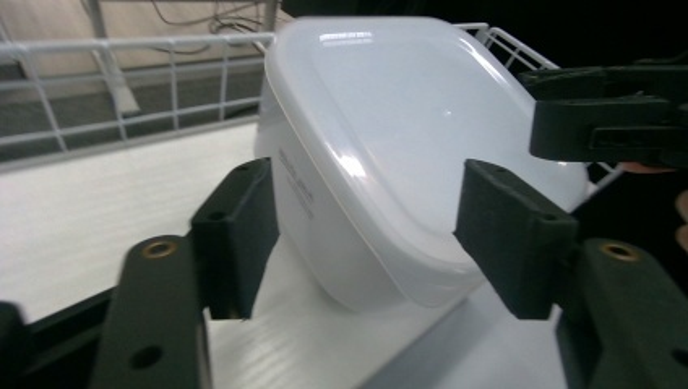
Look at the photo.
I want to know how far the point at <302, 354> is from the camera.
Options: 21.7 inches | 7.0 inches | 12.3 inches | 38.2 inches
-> 12.3 inches
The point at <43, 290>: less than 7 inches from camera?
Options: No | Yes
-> No
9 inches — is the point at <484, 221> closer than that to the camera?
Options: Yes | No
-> Yes
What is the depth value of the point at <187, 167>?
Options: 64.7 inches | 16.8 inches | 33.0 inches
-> 16.8 inches
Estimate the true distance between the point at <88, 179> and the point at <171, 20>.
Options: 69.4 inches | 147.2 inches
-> 69.4 inches
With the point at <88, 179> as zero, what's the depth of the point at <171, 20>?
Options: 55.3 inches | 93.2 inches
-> 55.3 inches
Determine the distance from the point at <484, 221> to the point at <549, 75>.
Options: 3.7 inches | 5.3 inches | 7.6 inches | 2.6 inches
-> 5.3 inches
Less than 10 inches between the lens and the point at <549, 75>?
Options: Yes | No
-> Yes
